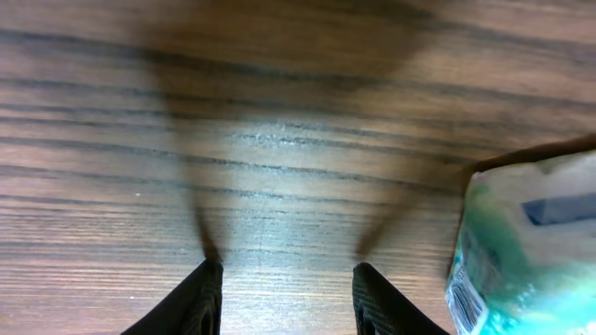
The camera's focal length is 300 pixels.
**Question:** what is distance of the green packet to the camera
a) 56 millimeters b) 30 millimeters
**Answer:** a

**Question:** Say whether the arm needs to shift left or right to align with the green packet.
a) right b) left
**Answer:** a

